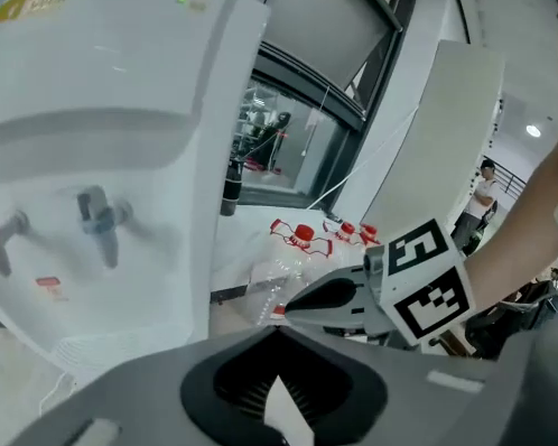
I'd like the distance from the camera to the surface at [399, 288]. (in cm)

About 9.9 centimetres

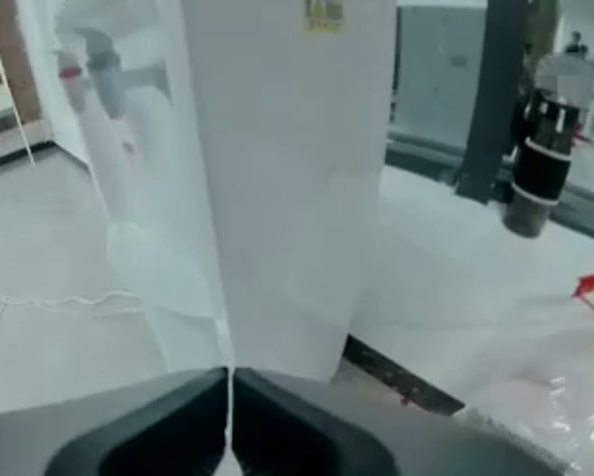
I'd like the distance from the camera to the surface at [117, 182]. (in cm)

About 29.7 centimetres

